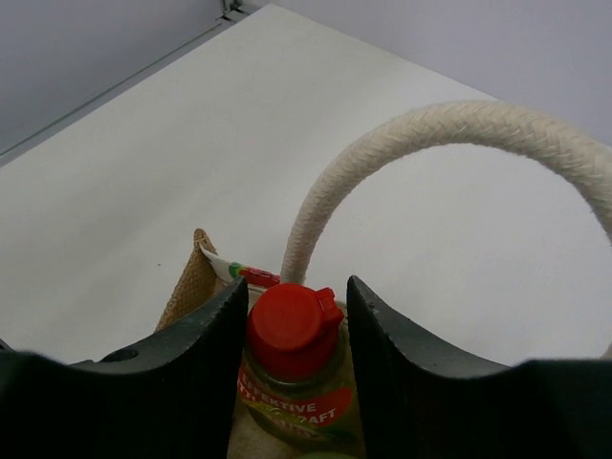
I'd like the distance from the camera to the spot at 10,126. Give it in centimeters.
Around 51.7 centimeters.
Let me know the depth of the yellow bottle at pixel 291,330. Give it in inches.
Around 4.1 inches.
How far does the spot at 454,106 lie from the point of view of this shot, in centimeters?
Around 7.7 centimeters.
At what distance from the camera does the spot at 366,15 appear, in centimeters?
Around 51.1 centimeters.
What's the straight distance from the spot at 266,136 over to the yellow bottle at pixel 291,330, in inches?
Around 14.6 inches.
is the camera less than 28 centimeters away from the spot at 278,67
No.
